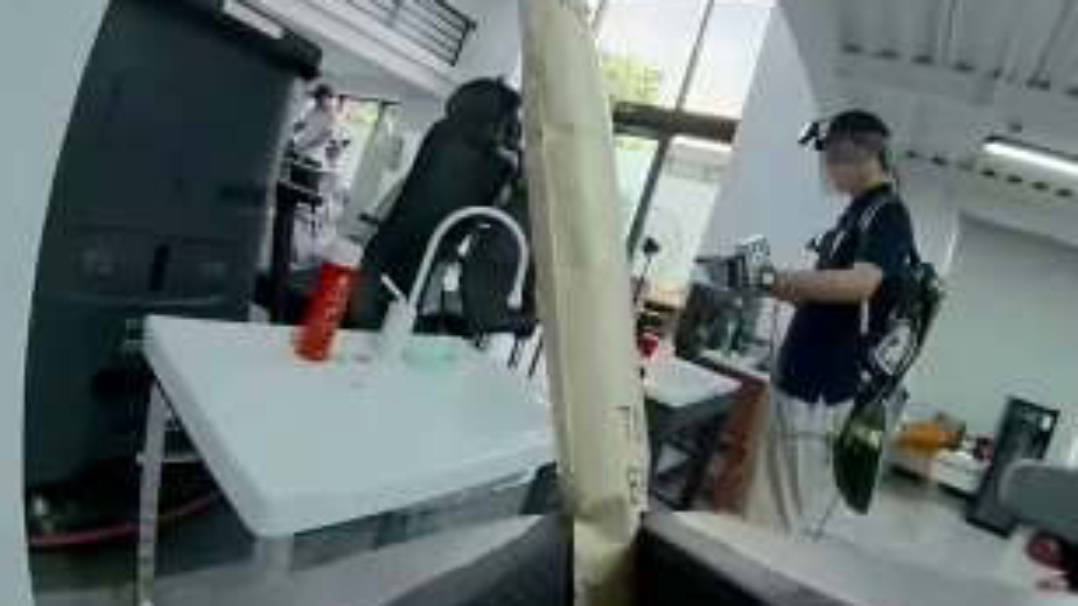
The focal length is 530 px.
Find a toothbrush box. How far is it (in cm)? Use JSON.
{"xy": [579, 313], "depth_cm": 10.5}
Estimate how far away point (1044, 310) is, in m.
3.848
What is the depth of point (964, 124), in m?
3.187
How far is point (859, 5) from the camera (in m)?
2.566
